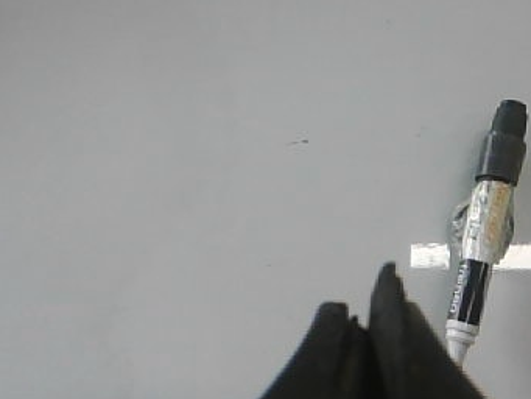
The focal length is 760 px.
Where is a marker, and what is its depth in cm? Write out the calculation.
Position in the image: (503, 150)
Edge pixels: (464, 228), (505, 236)
Size in the image = √((505 − 464)² + (236 − 228)²) = 42 px
Actual size ≈ 1.9 cm
Depth = focal length × actual size / size in the image = 760 × 1.9 / 42 = 34.4 cm
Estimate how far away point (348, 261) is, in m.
0.368
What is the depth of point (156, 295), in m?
0.364
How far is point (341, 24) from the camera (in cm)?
38.9
